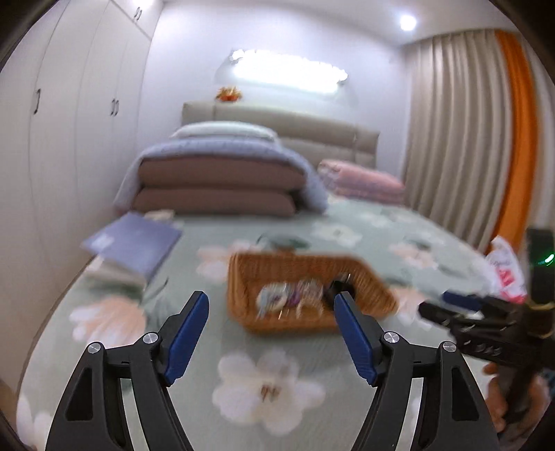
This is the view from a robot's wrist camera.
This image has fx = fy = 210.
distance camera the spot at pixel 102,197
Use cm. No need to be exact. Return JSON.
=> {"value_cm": 116}
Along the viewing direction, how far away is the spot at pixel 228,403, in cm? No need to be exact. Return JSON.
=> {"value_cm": 20}
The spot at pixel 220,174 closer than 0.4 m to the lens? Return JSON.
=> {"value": false}
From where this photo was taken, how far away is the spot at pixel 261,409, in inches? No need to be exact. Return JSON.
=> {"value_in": 8}
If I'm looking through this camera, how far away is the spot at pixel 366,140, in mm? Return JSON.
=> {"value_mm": 1797}
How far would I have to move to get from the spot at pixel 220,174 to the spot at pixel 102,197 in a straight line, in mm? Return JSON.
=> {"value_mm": 1147}
